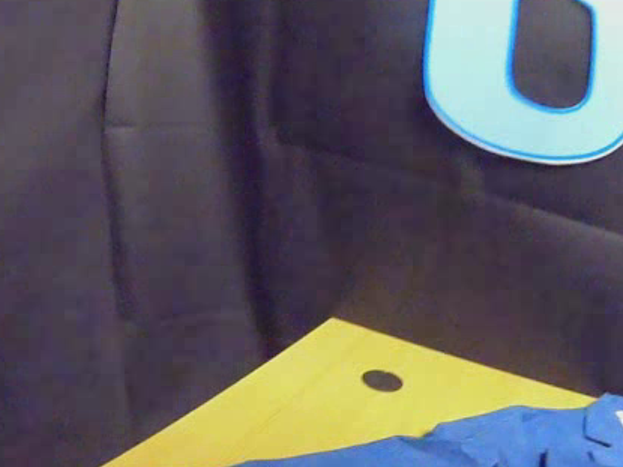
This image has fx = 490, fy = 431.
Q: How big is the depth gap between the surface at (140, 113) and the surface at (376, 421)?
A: 20.3 cm.
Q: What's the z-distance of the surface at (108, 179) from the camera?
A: 64.2 cm.
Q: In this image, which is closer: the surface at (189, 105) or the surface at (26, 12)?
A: The surface at (26, 12).
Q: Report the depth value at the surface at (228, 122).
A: 73.1 cm.
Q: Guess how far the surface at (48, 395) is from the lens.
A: 60.5 cm.
